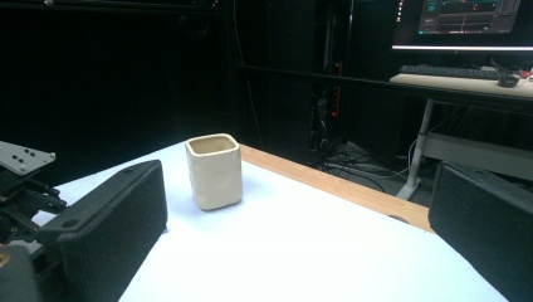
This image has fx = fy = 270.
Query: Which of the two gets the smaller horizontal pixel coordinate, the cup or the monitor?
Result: The cup.
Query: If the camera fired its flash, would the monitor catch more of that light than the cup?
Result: No.
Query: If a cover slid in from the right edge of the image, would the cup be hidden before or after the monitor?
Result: After.
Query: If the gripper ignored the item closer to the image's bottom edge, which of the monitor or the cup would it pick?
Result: The monitor.
